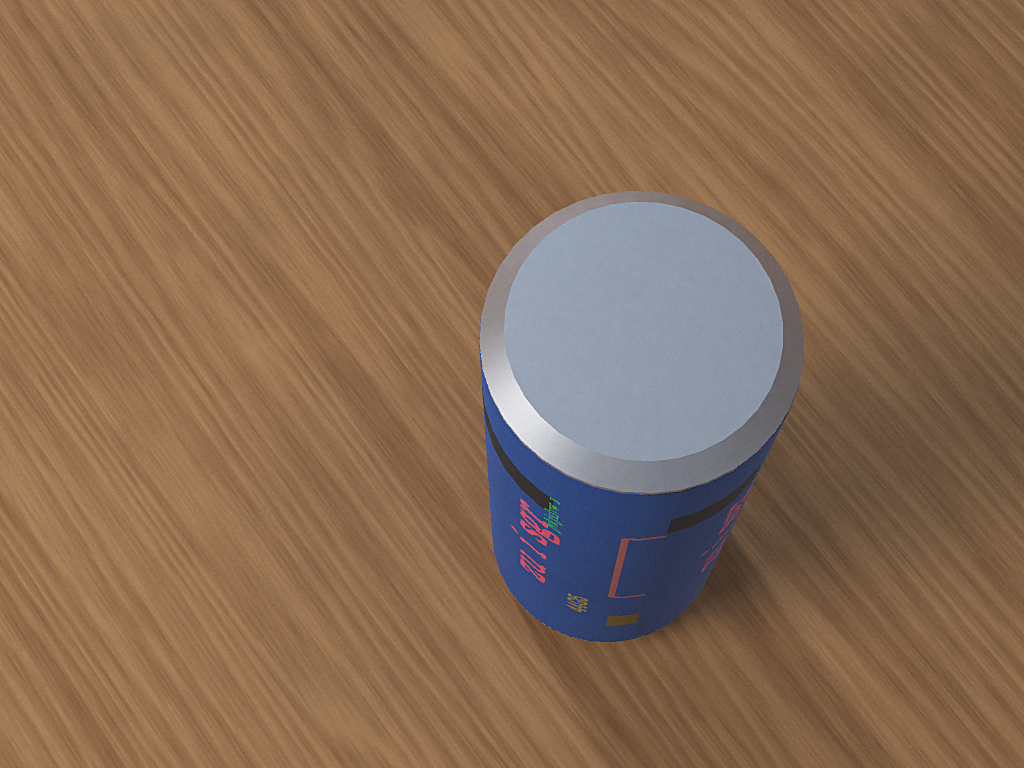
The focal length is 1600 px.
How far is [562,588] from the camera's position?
32.8cm

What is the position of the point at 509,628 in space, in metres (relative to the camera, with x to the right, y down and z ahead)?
(-0.001, 0.057, 0.376)

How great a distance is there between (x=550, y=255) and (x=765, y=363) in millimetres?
39

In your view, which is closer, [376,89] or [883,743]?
[883,743]

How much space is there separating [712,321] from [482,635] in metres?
0.142

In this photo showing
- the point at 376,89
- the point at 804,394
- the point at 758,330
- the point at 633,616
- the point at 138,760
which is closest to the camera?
the point at 758,330

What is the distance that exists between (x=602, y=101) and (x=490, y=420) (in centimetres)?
17.3

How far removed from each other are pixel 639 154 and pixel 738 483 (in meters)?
0.169

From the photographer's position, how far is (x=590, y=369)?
0.255 meters

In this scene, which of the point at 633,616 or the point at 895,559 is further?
the point at 895,559

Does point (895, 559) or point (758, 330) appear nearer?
point (758, 330)

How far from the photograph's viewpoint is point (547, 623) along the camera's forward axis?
36.8 cm

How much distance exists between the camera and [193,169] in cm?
41.7

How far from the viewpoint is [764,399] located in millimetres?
253

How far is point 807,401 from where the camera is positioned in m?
0.395

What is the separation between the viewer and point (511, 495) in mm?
293

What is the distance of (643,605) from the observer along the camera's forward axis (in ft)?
1.097

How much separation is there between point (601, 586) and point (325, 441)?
0.336 feet

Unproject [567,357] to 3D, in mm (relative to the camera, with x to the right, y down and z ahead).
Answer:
(9, -4, 256)

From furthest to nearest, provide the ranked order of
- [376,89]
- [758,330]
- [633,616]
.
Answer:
[376,89] > [633,616] > [758,330]

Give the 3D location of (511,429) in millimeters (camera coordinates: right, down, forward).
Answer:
(0, 7, 257)

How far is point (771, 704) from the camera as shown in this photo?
370mm
